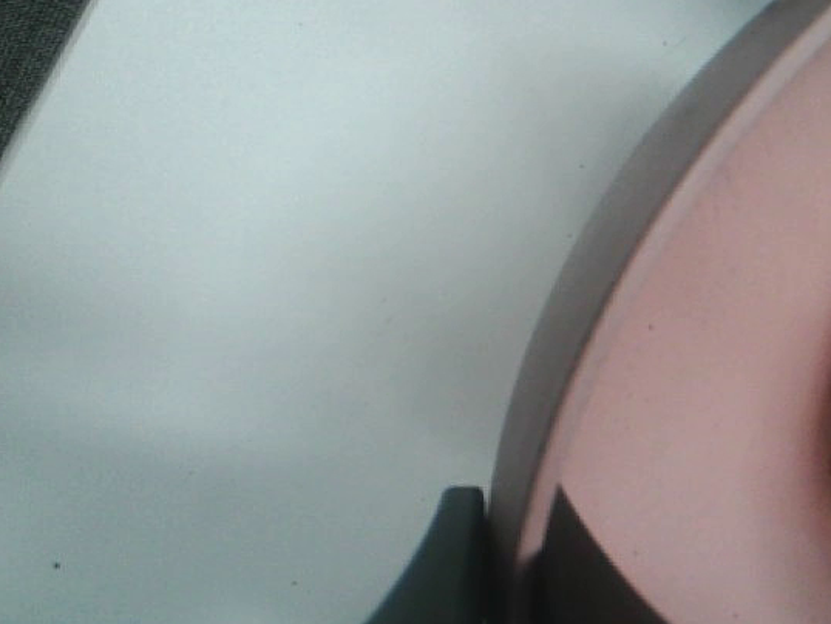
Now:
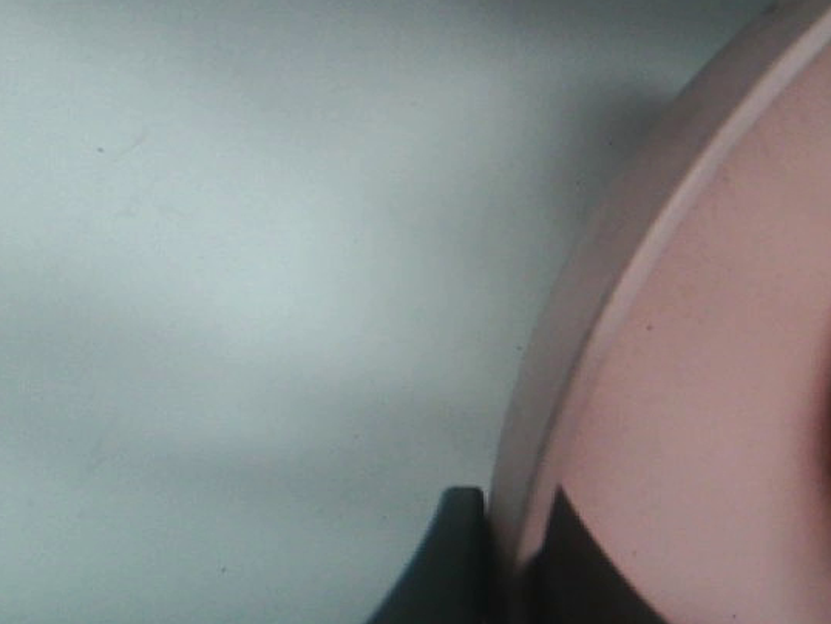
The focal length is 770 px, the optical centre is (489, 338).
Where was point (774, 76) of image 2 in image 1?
moved
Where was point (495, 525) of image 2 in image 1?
on the gripper
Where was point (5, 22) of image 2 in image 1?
out of view
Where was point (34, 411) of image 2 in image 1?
hidden
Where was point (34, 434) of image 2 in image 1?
hidden
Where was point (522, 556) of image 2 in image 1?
on the gripper
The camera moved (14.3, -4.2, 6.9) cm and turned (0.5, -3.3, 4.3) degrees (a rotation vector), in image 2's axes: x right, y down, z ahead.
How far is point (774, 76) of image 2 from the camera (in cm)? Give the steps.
Match in image 1: it moved, so can't triangulate
Depth: about 8.1 cm
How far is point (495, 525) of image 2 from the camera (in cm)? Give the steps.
Match in image 1: it moves with the camera, so can't triangulate
Depth: about 10.0 cm
